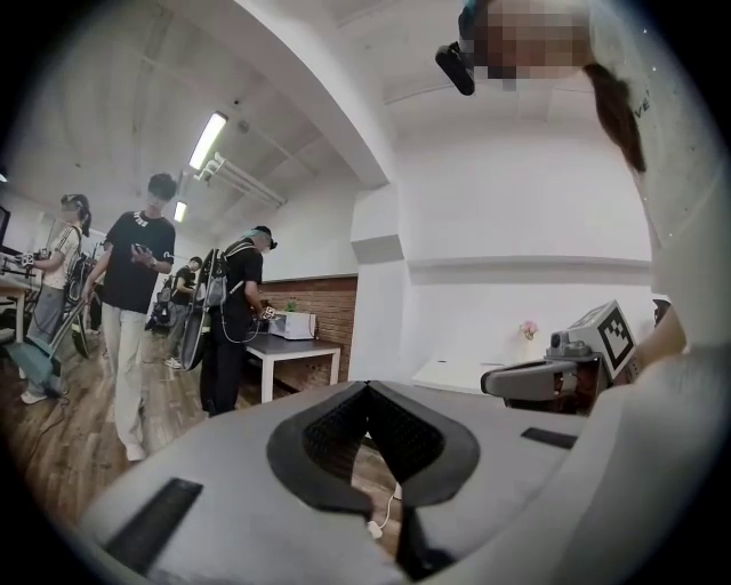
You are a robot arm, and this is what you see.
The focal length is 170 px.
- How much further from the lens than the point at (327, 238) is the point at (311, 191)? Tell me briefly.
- Estimated 42cm.
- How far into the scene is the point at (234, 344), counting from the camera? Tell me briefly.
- Estimated at 105cm.
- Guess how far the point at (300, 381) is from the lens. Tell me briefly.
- 187cm, roughly.
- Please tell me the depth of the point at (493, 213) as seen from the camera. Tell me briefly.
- Roughly 104cm from the viewpoint.
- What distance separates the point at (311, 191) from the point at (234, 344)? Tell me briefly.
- It comes to 229cm.
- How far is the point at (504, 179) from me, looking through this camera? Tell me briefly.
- Estimated at 102cm.
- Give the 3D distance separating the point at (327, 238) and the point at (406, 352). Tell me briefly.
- They're about 146cm apart.
